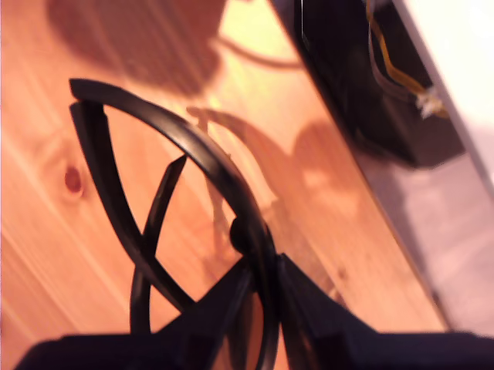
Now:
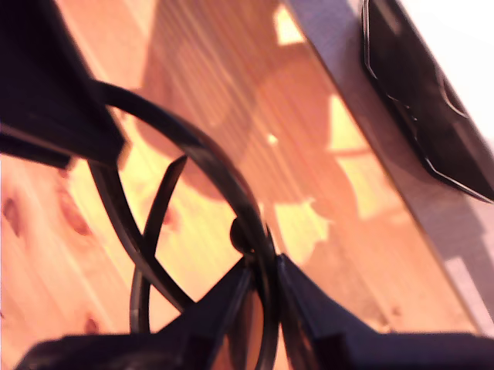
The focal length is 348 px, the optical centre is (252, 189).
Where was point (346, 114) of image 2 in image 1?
[293, 51]
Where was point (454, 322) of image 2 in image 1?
[401, 282]
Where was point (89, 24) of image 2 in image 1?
out of view
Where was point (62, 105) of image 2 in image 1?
moved
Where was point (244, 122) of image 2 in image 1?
[170, 60]
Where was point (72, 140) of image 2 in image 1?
moved
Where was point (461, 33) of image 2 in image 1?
out of view
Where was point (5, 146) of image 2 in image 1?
moved
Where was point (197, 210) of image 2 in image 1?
hidden
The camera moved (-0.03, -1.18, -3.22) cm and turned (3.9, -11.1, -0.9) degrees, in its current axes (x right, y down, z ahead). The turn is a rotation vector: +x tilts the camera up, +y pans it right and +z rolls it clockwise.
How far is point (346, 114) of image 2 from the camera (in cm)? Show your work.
In image 1: (293, 51)
Lens distortion: small
With the camera's turn undone = (293, 51) rotated by (-3.9, 11.1, 0.9) degrees = (364, 74)
Shift in y = 74 - 114 = -40 px
Pixels from centre = 74 - 189 = -115 px
Depth = (focal length * move down - pixels from centre * move ahead) / shift = (348 * (-1.18) - (-115) * (-3.22)) / (-40) = (-410.64 - 370.3) / (-40) = -780.94 / (-40) = 19.5 cm
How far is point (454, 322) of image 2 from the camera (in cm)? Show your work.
In image 1: (401, 282)
Lens distortion: small
With the camera's turn undone = (401, 282) rotated by (-3.9, 11.1, 0.9) degrees = (492, 323)
Shift in x = 492 - 454 = 38 px
Pixels from centre = 492 - 252 = 240 px
Depth = (focal length * move right - pixels from centre * move ahead) / shift = (348 * (-0.03) - 240 * (-3.22)) / 38 = (-10.44 - (-772.8)) / 38 = 762.36 / 38 = 20.1 cm
